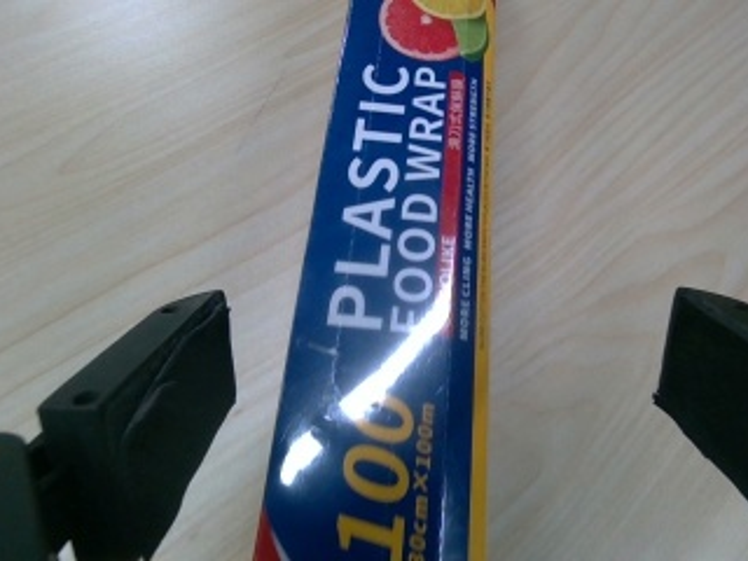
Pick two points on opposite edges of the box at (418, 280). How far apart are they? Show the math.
Actual size ~ 4.8 cm
Opposite edges: (302, 279), (487, 282)
Apparent size = sqrt((487 - 302)**2 + (282 - 279)**2) = 185 px
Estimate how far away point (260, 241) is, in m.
0.185
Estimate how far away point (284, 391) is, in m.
0.118
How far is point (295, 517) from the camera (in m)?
0.109
